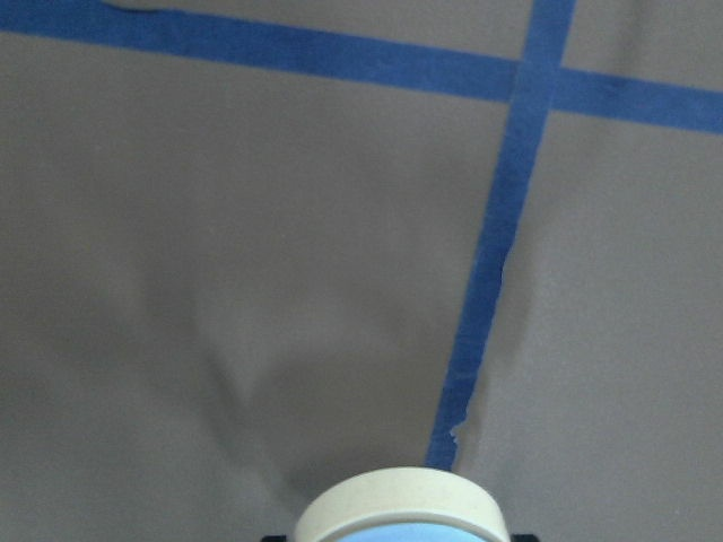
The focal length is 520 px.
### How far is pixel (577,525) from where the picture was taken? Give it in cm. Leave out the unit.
19.3

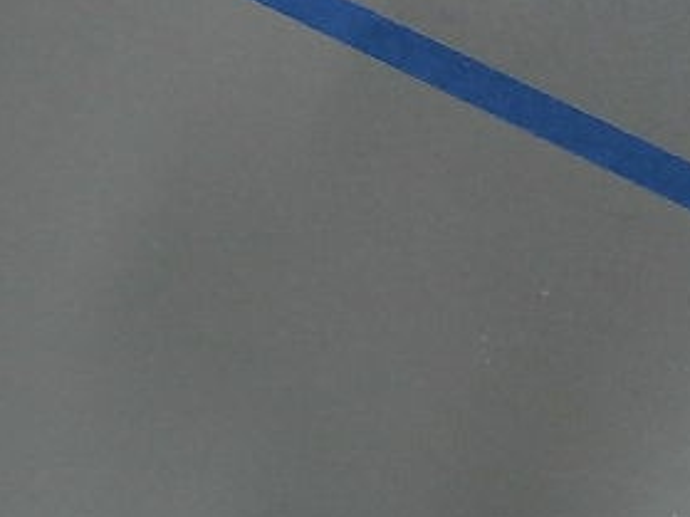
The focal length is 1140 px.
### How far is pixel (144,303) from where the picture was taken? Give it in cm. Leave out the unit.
29.3

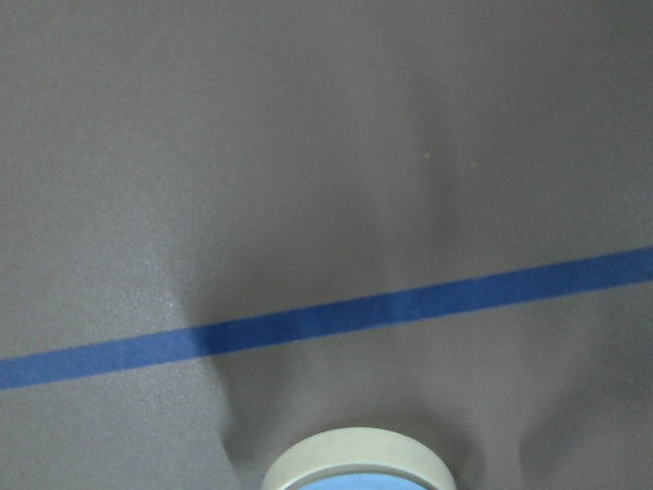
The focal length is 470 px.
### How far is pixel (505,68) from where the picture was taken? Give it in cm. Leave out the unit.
11.7

